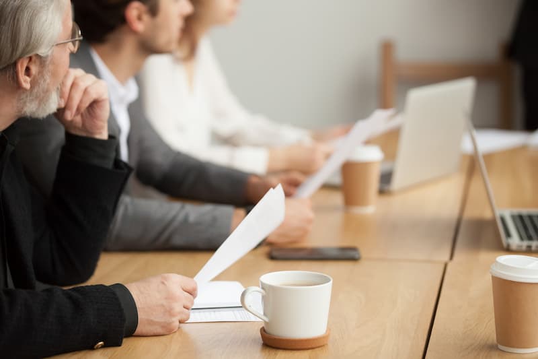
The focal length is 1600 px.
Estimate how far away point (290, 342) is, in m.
1.79
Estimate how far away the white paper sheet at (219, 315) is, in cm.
190.9
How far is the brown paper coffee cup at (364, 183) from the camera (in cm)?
255.6
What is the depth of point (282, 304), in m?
1.78
